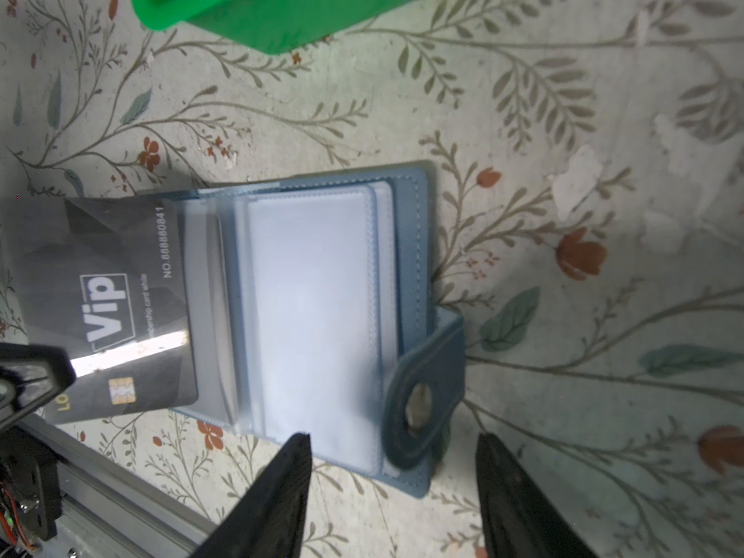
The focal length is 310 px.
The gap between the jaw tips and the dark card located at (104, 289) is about thirteen centimetres.
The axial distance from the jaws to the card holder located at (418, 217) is three centimetres.
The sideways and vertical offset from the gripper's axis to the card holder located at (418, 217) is one centimetre to the right and six centimetres up.
